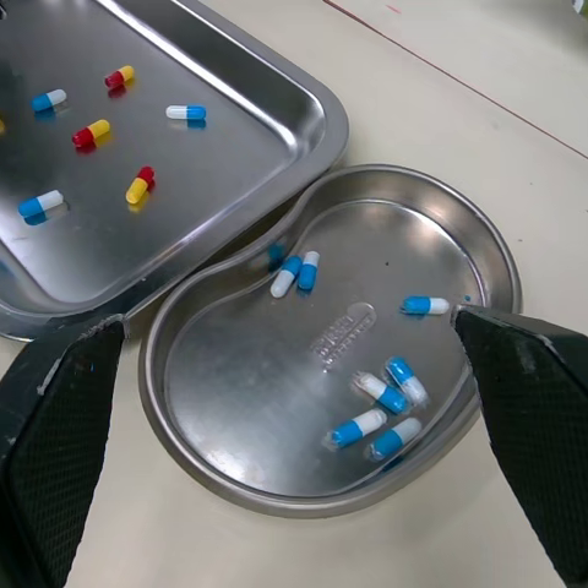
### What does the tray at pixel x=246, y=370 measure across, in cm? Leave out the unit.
11.1

